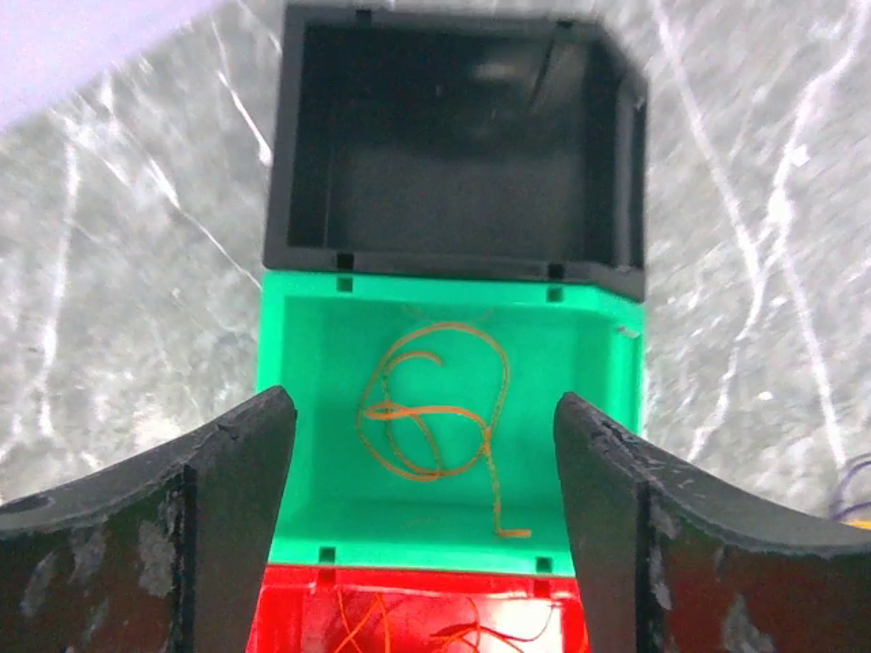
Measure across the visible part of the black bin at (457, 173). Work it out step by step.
Physical size: about 17.7 cm
Edges: (276, 132), (641, 163)
Size in the image = sqrt((641 - 276)^2 + (163 - 132)^2) = 366 px
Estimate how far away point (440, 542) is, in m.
0.248
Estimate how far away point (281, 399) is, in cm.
13.9
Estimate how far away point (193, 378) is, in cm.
32.2
